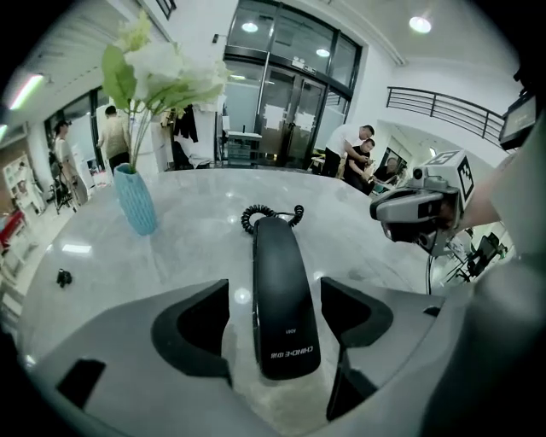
What is the distance between the camera and the spot at pixel (241, 333), in centimeters?
About 11 centimetres
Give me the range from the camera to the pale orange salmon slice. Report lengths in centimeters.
I don't see the pale orange salmon slice anywhere in the frame.
Do you have the handset in sight?
Yes
